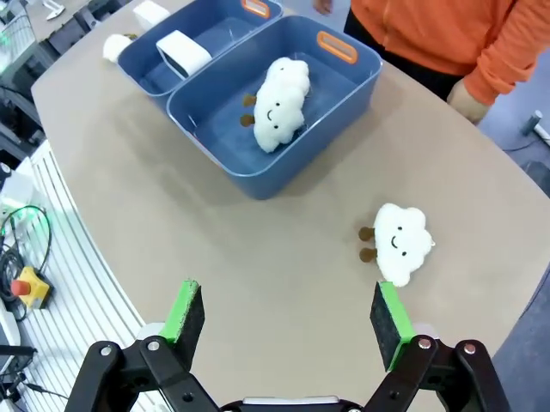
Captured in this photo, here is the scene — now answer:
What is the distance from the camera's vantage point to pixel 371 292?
386mm

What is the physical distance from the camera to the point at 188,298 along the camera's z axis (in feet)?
0.396

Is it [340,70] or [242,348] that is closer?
[242,348]

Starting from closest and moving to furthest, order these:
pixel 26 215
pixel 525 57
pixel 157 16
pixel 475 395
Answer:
1. pixel 475 395
2. pixel 525 57
3. pixel 157 16
4. pixel 26 215

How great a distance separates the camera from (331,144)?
465mm

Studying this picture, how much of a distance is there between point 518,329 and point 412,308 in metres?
1.226

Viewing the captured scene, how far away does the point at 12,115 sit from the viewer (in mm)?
1515

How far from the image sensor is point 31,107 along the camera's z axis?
1387 mm

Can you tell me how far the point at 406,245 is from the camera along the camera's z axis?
1.183 feet

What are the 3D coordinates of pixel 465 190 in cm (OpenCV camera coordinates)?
(28.6, -3.3, 41.2)

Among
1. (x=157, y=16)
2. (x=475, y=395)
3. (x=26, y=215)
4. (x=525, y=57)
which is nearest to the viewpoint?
(x=475, y=395)

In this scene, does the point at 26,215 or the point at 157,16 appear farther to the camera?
the point at 26,215

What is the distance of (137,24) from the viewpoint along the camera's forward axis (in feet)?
2.176

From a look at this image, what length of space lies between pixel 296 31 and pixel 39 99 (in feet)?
2.282

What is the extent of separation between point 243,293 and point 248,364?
96mm

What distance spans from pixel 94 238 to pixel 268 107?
0.355 metres

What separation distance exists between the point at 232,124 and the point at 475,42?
1.517 ft

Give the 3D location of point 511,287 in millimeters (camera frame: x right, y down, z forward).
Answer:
(344, 110, 355)

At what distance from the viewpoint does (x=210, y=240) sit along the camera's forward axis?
439mm

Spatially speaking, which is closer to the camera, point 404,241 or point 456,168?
point 404,241

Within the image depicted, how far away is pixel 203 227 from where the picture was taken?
1.466 feet

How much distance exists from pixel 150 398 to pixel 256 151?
507 mm

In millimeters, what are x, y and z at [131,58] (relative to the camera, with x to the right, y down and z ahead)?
(-277, -296, 510)
